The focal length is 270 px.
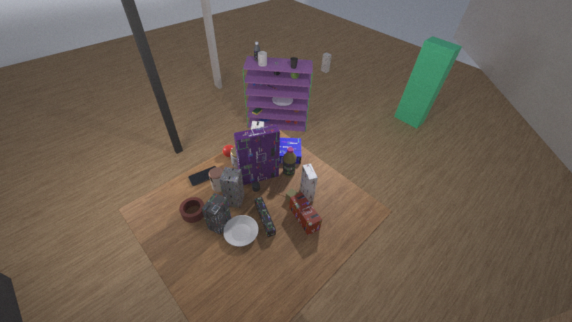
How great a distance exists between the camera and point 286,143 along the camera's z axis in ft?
5.027

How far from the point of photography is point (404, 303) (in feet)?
6.229

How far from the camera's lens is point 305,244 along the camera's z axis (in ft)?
3.886

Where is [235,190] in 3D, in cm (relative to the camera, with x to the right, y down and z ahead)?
(-22.3, 12.7, 119.9)

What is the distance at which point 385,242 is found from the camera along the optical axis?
2.211 m

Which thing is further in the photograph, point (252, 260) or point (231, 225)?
point (231, 225)

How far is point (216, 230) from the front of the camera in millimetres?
1184

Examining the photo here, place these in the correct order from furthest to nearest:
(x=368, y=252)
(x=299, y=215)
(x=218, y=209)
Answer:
(x=368, y=252) > (x=299, y=215) > (x=218, y=209)

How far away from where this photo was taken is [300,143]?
1.537 metres

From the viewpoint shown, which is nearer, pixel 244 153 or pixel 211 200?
pixel 211 200

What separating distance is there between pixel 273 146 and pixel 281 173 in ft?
0.756

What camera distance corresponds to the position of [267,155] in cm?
130.0

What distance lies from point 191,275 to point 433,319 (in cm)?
167.6

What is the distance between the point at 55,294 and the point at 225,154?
159.5 cm

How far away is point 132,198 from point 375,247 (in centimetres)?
210.6

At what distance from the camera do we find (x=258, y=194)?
1358mm

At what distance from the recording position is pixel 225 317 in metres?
0.978

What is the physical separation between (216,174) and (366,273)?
141.0cm

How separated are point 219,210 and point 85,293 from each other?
1502mm

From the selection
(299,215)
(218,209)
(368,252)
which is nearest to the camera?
(218,209)

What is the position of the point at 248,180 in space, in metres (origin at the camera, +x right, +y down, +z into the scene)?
(-0.191, 0.098, 1.377)

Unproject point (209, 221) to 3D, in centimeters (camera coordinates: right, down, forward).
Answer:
(-32.0, 25.3, 114.8)

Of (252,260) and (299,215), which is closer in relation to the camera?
(252,260)
